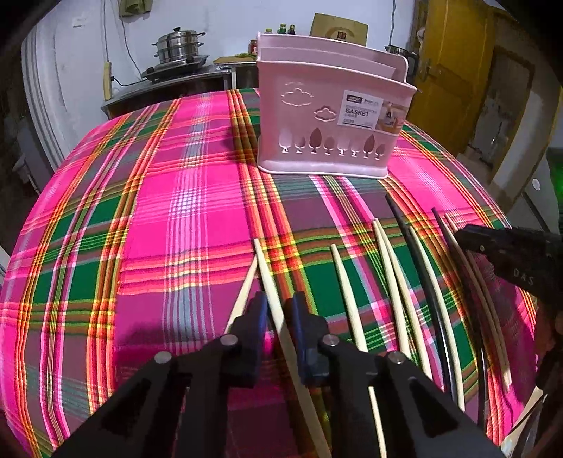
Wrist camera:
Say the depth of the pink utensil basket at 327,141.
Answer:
0.183 m
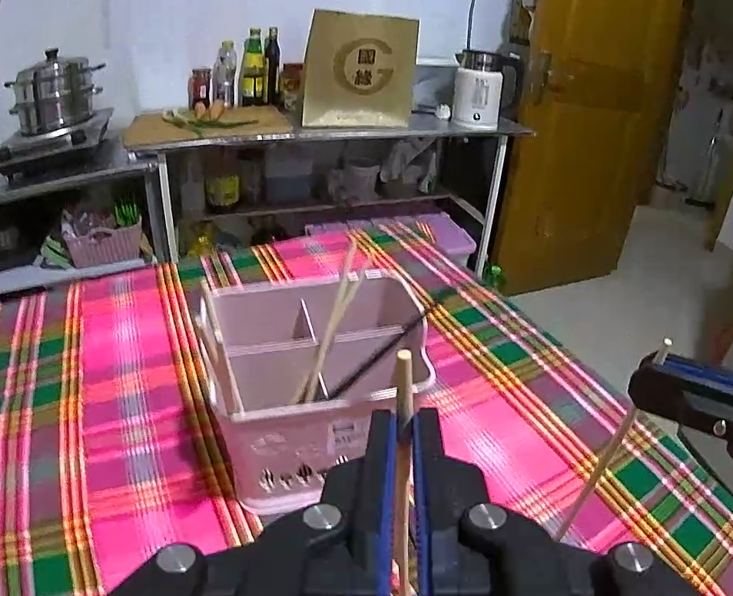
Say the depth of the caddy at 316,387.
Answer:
0.319 m
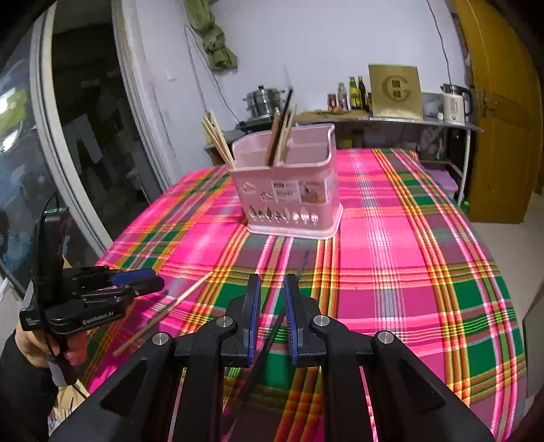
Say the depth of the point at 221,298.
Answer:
0.243 m
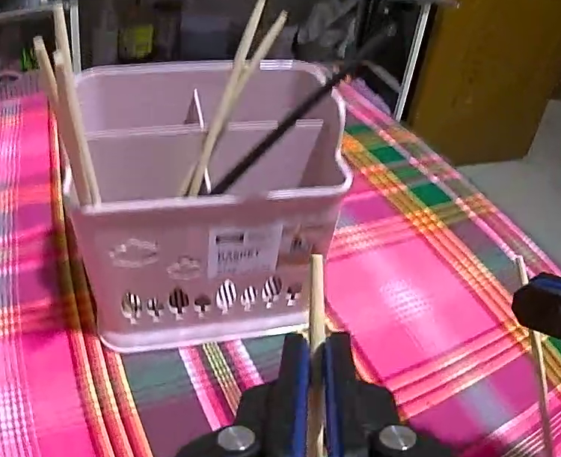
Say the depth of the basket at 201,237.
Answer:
0.227 m
